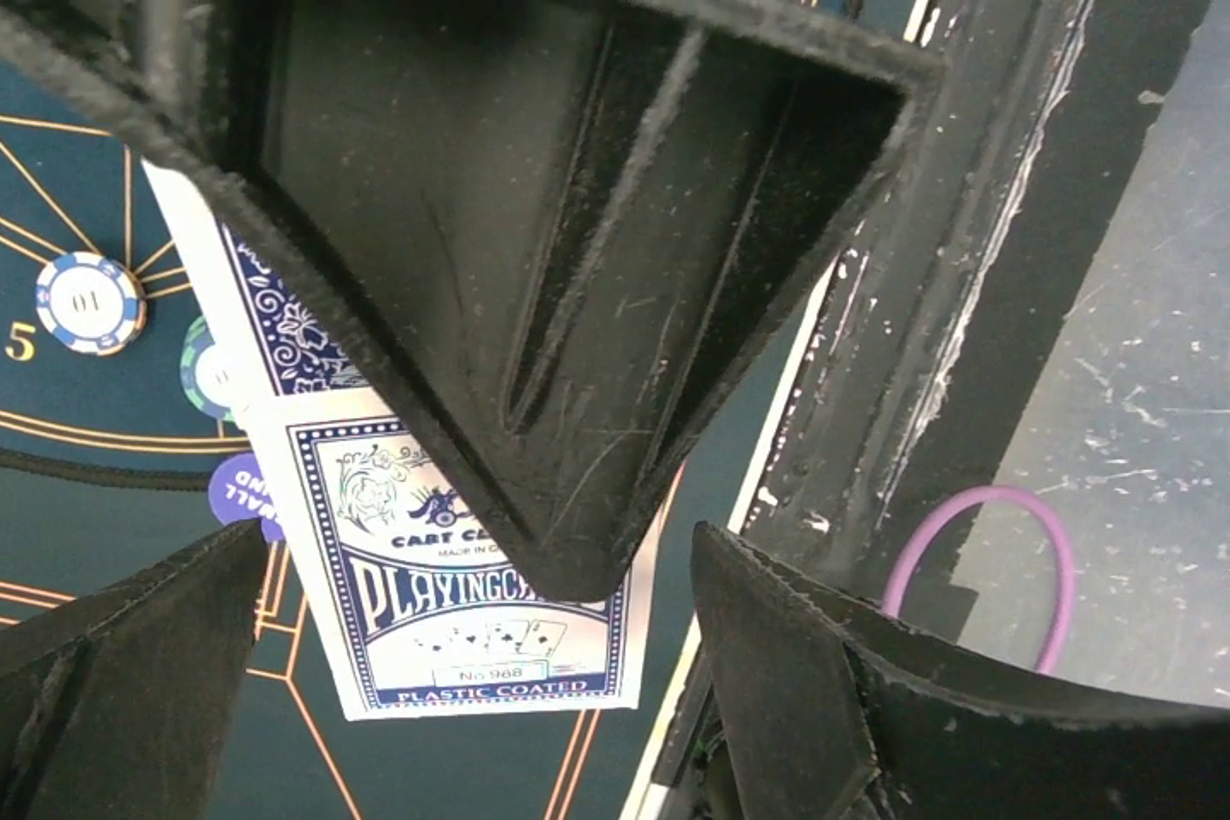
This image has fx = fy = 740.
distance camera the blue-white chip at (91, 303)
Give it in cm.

29.4

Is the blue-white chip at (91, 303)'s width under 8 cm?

Yes

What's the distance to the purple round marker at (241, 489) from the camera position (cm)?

33.0

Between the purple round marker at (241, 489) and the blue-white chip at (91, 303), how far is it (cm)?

9.9

